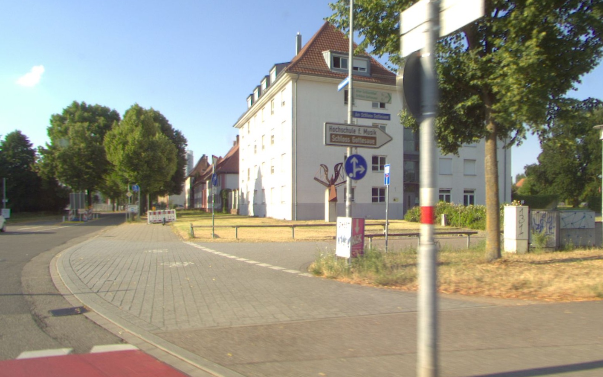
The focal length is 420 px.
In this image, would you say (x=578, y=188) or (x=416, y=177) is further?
(x=578, y=188)

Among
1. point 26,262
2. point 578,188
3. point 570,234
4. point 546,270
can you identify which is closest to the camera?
point 546,270

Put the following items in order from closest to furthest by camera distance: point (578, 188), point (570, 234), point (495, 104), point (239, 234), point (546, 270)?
point (546, 270), point (495, 104), point (570, 234), point (239, 234), point (578, 188)

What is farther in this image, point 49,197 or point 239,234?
point 49,197

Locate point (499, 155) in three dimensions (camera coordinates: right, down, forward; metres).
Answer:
(4.79, -0.77, 9.93)

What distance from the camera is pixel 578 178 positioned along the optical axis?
64373 millimetres

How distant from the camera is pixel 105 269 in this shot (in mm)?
10406

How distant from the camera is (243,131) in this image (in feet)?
182

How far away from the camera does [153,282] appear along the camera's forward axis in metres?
8.50

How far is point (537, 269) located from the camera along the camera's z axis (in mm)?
9083

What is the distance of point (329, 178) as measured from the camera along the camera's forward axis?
3528cm

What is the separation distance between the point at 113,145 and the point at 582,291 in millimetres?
41844

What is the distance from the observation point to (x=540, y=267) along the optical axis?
9.35 m

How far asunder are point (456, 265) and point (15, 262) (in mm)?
11713

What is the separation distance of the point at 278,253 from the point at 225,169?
60.7 metres

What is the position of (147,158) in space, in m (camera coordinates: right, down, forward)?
(-14.49, -2.72, 40.59)

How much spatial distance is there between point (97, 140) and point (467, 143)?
60400 millimetres

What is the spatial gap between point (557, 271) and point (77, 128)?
66525mm

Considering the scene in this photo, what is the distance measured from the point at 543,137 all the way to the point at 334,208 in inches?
894

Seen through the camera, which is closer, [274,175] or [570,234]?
[570,234]

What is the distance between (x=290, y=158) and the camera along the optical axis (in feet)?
114

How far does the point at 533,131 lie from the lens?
965cm

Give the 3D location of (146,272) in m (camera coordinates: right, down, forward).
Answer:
(-3.63, 1.90, 9.97)
